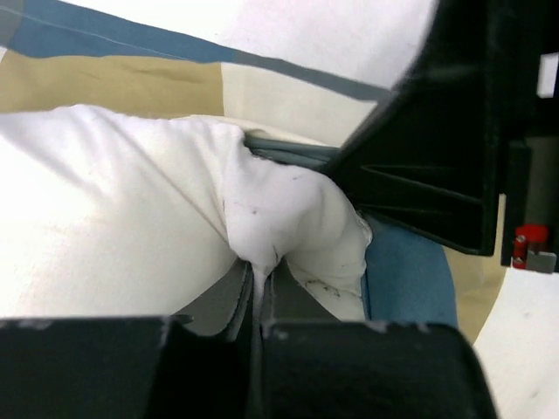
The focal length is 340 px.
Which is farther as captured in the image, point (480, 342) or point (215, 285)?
point (480, 342)

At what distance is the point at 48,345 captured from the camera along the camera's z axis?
0.106 ft

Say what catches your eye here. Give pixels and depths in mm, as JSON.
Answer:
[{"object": "pillow", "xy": [114, 201], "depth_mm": 144}]

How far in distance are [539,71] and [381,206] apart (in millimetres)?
81

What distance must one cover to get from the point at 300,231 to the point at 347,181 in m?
0.03

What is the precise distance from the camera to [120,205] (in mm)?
144

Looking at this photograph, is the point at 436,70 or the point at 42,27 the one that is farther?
the point at 42,27

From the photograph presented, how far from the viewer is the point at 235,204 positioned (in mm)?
138

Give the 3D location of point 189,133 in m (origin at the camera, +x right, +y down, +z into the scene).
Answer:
(-0.041, -0.037, 0.158)

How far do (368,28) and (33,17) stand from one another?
0.28 meters

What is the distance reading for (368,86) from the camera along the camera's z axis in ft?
0.92

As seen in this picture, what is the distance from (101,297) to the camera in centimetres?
13.5

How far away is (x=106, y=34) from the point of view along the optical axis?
28.0 cm

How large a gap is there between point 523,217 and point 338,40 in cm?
23.9

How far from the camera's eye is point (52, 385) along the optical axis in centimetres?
3.0

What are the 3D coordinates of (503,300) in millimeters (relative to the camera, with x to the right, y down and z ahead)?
(174, 67, 261)

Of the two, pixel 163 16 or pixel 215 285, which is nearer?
pixel 215 285

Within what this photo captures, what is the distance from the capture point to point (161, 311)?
5.41 inches
